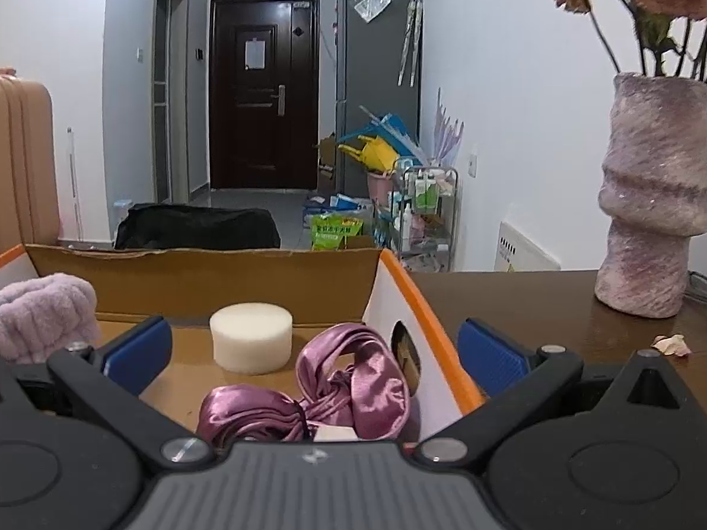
What's the grasp width for the foam cylinder? Roughly is fine. Use a full sentence. Answer: A gripper closing on the foam cylinder needs an opening of about 2 in.
If I'm looking through this camera, how far away is the foam cylinder? Roughly is fine. Use a full sentence. Answer: The foam cylinder has a depth from the camera of 11 in.
how far is it the box near [434, 323] to the foam cylinder near [249, 337]
Roughly is fine. Use a full sentence. Answer: The vector from the box to the foam cylinder has a length of 5 in.
In three-dimensional space, how far apart are the shiny purple satin scrunchie near [315, 387] and the lilac cloth near [32, 316]? Roughly is fine. Use a full sentence. Answer: The distance separating the shiny purple satin scrunchie and the lilac cloth is roughly 6 in.
